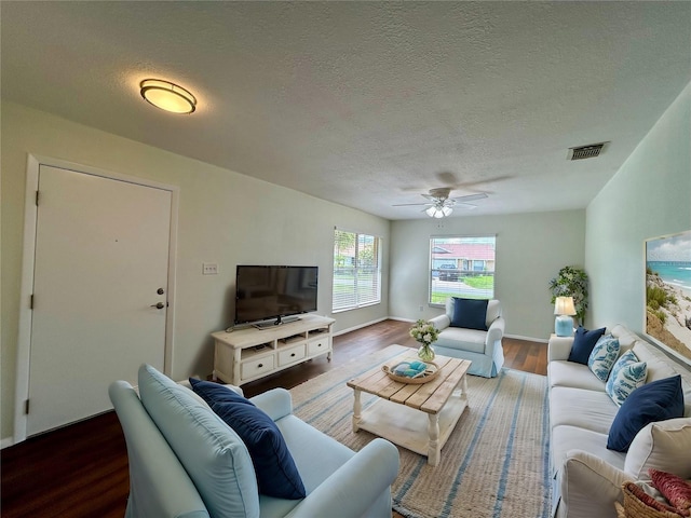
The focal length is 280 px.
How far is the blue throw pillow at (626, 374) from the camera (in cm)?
188.2
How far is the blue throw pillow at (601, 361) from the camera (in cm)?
232.4
